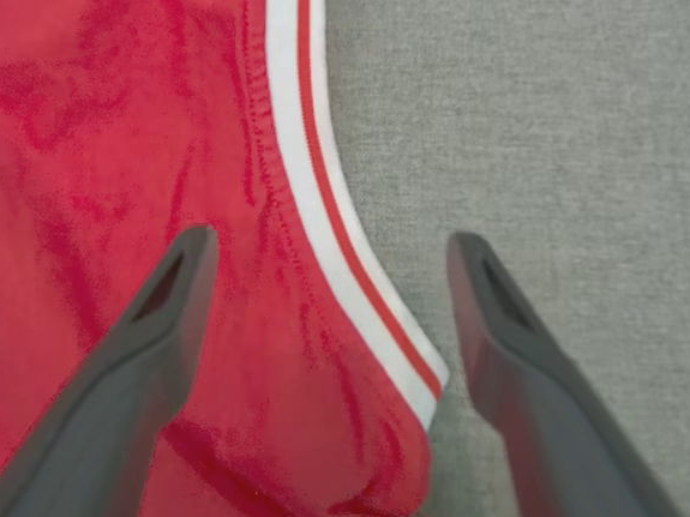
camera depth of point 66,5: 15.8 cm
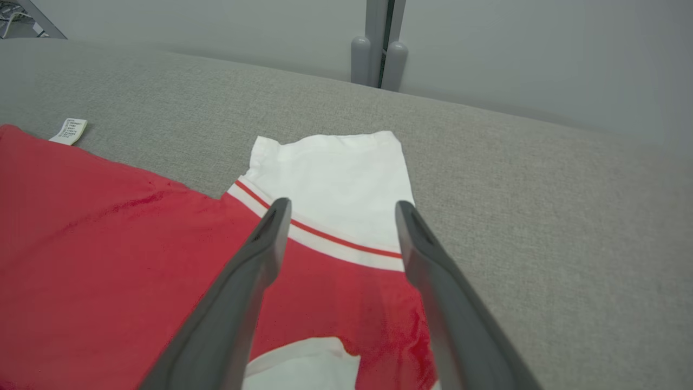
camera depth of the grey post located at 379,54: 51.4 cm
